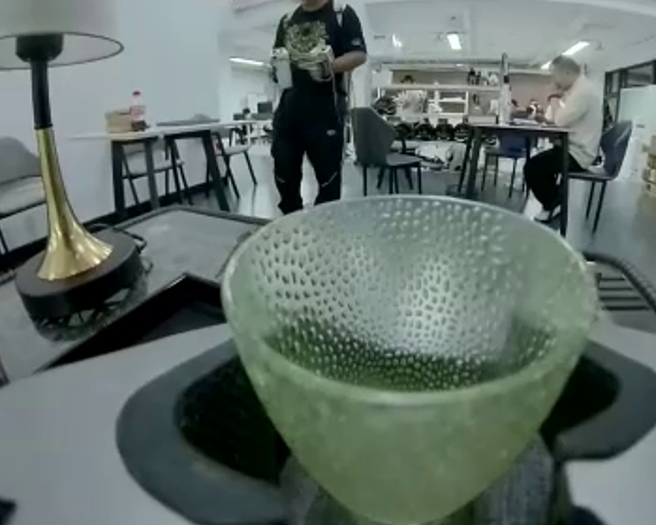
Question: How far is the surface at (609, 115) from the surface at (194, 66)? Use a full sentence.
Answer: Between the surface at (609, 115) and the surface at (194, 66), the distance is 9.05 metres.

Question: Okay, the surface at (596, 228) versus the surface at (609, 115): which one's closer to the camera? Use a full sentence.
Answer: Of the surface at (596, 228) and the surface at (609, 115), the lower depth value goes to the surface at (596, 228).

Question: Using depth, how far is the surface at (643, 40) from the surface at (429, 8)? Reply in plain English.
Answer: Straight-line distance, the surface at (643, 40) to the surface at (429, 8): 4.32 metres.

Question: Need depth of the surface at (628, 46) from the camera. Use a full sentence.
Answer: The surface at (628, 46) is at a depth of 2.51 metres.

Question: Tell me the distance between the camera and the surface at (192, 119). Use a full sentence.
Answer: Seen from the camera, the surface at (192, 119) lies at a depth of 2.52 metres.

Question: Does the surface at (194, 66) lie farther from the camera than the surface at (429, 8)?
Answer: no

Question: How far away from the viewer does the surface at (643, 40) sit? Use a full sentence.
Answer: The surface at (643, 40) appears at a camera distance of 2.01 metres.

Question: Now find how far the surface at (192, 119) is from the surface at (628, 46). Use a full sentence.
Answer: As the crow flies, the surface at (628, 46) to the surface at (192, 119) is 7.75 metres.

